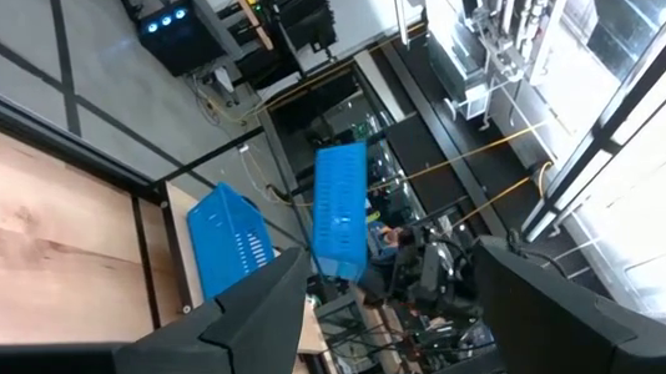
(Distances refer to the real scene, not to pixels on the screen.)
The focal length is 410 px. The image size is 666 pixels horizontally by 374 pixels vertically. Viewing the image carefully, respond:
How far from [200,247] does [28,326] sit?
169 mm

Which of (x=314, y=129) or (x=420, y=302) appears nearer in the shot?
(x=420, y=302)

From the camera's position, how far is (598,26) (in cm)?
252.9

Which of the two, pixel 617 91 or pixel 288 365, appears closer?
pixel 288 365

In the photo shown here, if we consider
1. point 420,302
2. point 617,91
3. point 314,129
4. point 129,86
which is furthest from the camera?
point 314,129

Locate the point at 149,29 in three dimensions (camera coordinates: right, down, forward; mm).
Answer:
(-1423, -1224, 3217)

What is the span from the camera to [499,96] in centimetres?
458.0

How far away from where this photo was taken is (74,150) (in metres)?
0.409

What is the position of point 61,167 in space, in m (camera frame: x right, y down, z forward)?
(-0.263, -0.019, 0.404)

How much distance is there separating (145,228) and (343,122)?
4.462 m

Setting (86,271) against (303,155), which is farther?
(303,155)

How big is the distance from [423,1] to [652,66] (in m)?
3.219

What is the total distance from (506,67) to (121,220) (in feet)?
14.462

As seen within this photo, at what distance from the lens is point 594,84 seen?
3.227m

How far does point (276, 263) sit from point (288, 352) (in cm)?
2.0

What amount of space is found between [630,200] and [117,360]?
425.5 cm

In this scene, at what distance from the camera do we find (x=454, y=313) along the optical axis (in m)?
0.517

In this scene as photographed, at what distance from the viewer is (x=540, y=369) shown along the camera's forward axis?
73mm

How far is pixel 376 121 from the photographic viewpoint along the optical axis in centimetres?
483.2

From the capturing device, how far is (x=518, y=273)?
8.3 centimetres

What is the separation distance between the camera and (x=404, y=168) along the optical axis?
181.37 inches

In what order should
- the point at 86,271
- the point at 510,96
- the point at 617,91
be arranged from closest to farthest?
the point at 86,271 < the point at 617,91 < the point at 510,96

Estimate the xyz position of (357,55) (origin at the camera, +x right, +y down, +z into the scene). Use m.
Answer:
(0.303, -1.606, 4.956)
